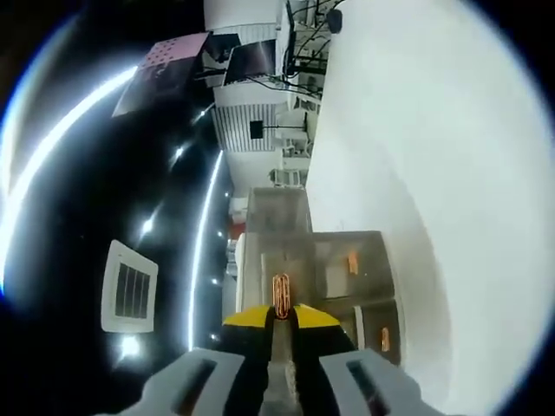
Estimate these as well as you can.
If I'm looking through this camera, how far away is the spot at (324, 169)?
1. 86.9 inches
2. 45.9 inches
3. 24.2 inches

3

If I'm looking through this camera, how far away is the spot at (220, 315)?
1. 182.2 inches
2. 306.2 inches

1

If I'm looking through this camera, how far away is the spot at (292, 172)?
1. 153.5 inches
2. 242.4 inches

1

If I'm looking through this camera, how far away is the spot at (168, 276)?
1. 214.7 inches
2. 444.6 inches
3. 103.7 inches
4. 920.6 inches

3

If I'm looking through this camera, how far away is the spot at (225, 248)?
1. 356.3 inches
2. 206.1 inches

2

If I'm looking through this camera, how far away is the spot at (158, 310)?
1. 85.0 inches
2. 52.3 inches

1

